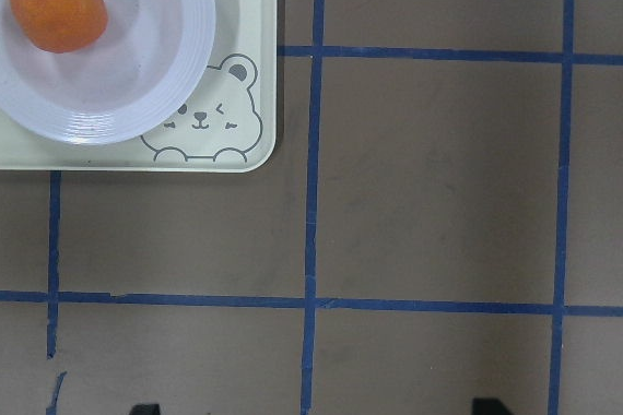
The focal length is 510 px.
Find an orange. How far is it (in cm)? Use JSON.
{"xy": [58, 8], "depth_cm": 40.6}
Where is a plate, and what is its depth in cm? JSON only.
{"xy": [106, 92], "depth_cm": 47.8}
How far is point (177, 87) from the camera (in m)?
0.47
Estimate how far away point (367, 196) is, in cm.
48.4
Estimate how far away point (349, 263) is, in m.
0.49
